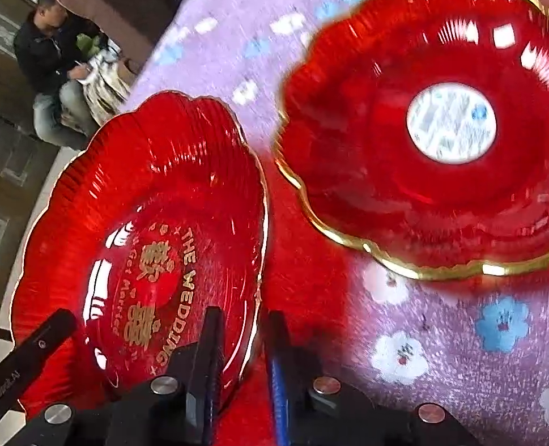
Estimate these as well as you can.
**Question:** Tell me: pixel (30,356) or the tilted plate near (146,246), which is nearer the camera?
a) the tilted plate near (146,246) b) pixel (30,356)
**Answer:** b

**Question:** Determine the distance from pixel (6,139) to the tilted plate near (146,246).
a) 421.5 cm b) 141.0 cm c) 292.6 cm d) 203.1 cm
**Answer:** c

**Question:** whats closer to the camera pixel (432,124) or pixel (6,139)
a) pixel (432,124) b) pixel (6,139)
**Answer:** a

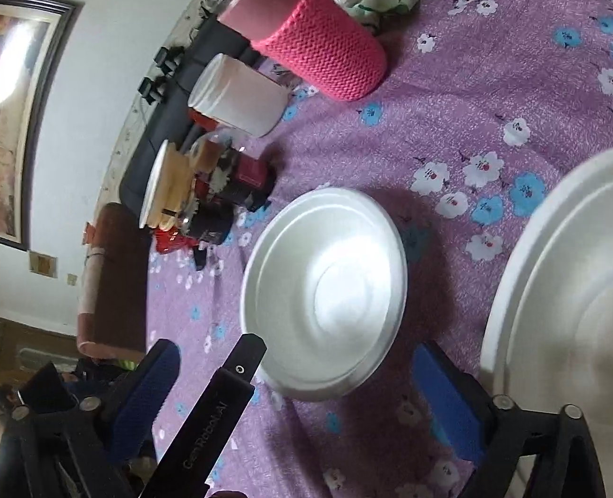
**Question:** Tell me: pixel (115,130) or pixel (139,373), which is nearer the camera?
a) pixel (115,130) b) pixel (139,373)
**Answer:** b

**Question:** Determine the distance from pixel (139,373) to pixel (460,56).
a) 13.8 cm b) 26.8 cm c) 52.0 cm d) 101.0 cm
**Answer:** b

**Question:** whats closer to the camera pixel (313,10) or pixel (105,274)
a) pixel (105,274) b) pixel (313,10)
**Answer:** b

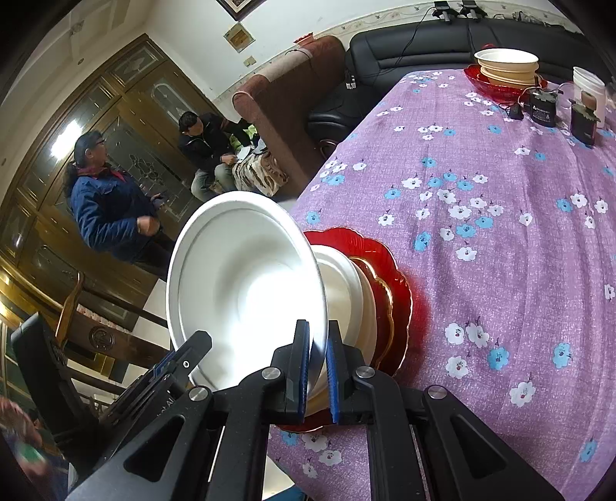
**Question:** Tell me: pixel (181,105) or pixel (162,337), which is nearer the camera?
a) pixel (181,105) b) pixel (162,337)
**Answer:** b

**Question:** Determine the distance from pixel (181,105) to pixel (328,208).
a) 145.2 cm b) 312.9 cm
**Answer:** b

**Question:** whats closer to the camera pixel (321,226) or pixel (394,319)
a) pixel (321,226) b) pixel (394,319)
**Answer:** b

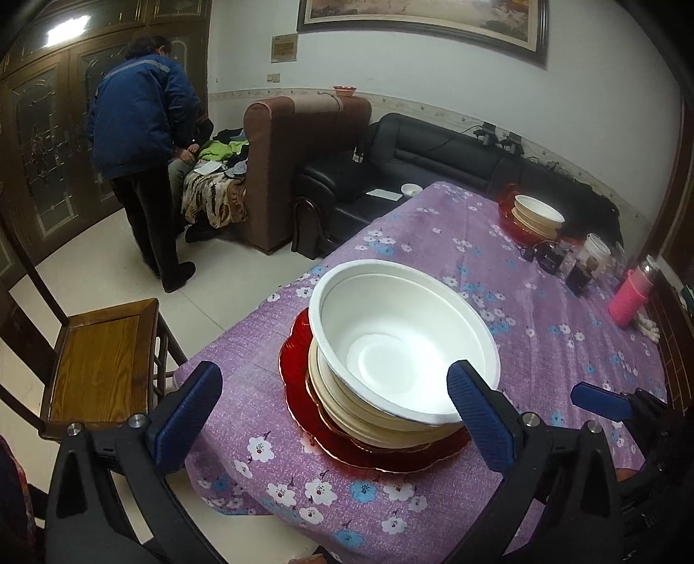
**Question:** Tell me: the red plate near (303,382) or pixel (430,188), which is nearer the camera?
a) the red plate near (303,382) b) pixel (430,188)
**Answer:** a

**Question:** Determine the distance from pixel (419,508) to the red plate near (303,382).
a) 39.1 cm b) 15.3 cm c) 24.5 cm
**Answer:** b

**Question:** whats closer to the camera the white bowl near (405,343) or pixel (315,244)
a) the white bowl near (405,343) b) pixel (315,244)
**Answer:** a

